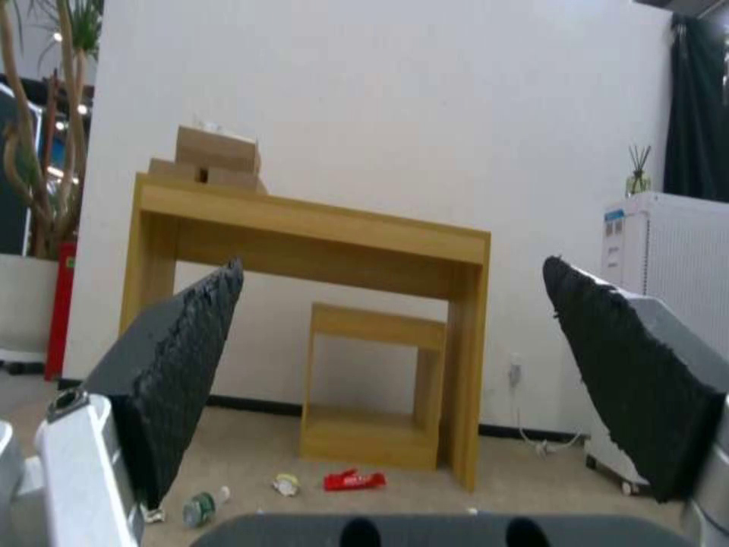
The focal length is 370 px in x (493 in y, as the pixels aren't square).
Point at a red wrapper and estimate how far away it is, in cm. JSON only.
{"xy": [354, 479], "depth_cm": 130.7}
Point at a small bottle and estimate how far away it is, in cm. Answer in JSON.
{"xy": [202, 506], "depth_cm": 100.6}
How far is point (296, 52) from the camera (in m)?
2.021
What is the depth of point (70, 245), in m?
1.982
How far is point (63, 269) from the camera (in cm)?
197.1
